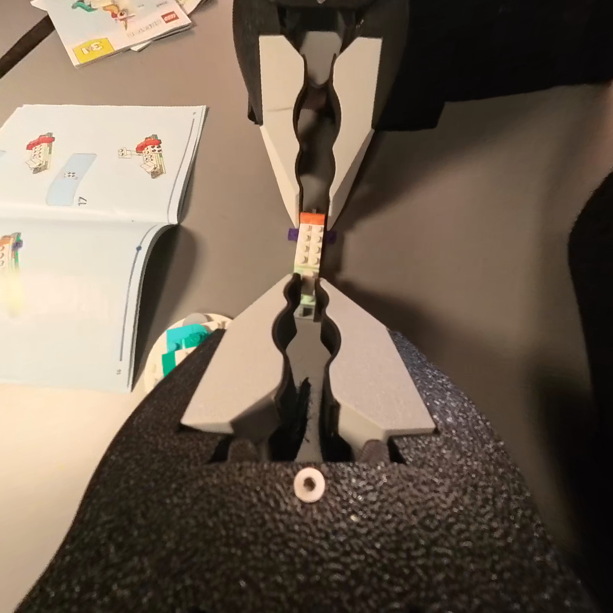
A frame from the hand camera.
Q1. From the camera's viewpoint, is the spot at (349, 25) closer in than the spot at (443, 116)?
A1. yep

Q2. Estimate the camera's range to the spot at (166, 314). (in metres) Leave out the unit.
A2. 0.167

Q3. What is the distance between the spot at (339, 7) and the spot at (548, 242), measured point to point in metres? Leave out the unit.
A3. 0.192

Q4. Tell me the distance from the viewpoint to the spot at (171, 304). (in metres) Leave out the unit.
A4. 0.170

